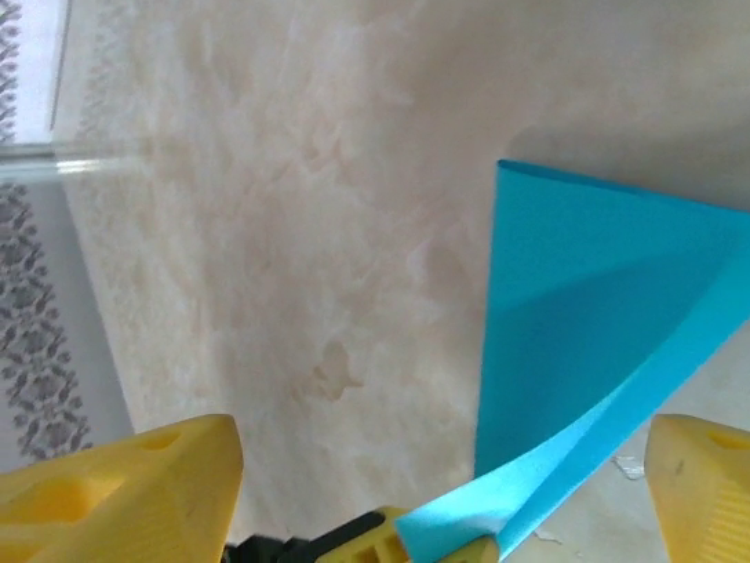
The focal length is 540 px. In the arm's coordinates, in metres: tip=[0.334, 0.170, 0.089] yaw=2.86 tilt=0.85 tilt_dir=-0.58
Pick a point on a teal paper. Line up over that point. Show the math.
Teal paper: pixel (621, 286)
Where the gripper would land: (649, 328)
Offset right in the picture: about -0.009 m
Offset up in the picture: about 0.010 m
Picture right, in the arm's axes = (cos(yaw), sin(yaw)) = (cos(2.86), sin(2.86)) = (-0.961, 0.278)
Picture up, in the arm's axes = (-sin(yaw), cos(yaw)) = (-0.278, -0.961)
Move = offset right * picture right + offset up * picture up = -0.009 * (-0.961, 0.278) + 0.010 * (-0.278, -0.961) = (0.006, -0.012) m
Target = tip + move = (0.334, 0.170) + (0.006, -0.012) = (0.340, 0.158) m
Length of the move = sqrt(0.006^2 + (-0.012)^2) = 0.013 m
Lined up before moving (within 0.02 m)? 0.013 < 0.02, so yes
